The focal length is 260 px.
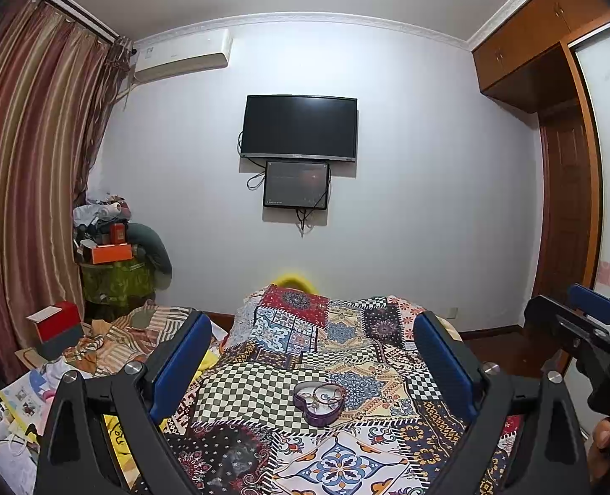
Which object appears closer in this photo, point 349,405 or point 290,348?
point 349,405

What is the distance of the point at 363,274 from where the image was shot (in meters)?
1.696

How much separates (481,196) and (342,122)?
1.163 m

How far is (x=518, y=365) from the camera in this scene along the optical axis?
1263mm

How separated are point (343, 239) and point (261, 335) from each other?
3.505ft

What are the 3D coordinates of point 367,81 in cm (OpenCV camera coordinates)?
(42.9, -116.8, 150.0)

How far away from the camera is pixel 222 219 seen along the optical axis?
5.471 feet

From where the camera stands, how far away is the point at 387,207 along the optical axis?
1624mm

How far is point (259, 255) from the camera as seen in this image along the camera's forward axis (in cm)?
169.7

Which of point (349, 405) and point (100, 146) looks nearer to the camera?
point (349, 405)

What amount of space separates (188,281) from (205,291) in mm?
148

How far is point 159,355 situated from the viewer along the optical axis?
8.2 centimetres

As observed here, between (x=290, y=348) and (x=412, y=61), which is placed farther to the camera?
(x=412, y=61)

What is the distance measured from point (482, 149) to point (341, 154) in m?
1.144

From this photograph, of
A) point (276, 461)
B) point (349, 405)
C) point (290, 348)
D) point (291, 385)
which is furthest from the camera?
point (290, 348)

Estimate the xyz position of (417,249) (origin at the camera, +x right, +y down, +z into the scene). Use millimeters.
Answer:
(776, 14, 1658)

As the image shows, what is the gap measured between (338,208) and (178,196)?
1.118 metres

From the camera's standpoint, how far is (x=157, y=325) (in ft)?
3.307

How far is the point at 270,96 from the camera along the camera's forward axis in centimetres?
147.6

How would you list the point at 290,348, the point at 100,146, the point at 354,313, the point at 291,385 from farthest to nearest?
the point at 100,146 > the point at 354,313 > the point at 290,348 > the point at 291,385

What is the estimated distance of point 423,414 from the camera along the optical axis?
1.217 feet

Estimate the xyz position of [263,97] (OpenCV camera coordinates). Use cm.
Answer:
(-28.0, -98.9, 147.7)

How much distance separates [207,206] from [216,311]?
2.466 feet
